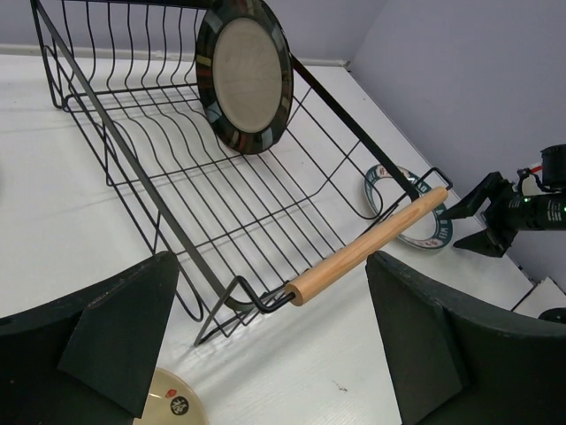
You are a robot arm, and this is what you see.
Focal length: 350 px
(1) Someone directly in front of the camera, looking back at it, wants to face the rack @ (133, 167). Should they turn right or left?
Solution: right
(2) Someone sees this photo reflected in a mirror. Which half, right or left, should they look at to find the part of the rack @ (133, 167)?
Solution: right
